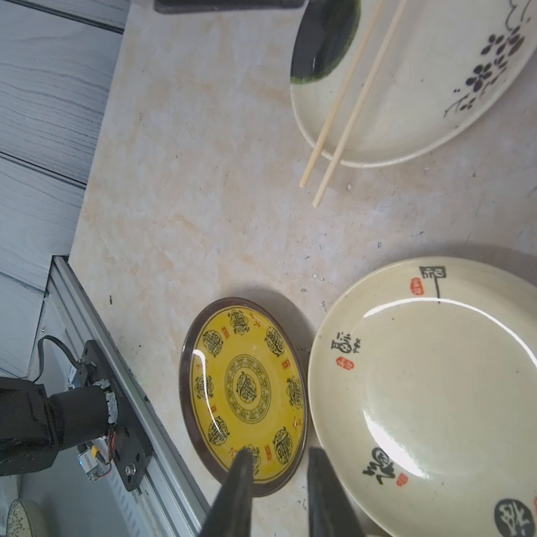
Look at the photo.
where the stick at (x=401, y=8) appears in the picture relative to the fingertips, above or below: above
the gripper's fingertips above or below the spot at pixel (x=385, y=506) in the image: above
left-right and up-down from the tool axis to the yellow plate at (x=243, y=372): left: 3.6 centimetres, then down: 10.0 centimetres
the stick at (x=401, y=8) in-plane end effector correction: right: 7.3 centimetres, then up: 14.5 centimetres
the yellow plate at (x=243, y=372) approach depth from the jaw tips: 14.5 centimetres
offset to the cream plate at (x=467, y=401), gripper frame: right: 10.1 centimetres, then down: 4.3 centimetres, then forward: 6.2 centimetres
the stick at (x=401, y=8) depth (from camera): 19.2 centimetres
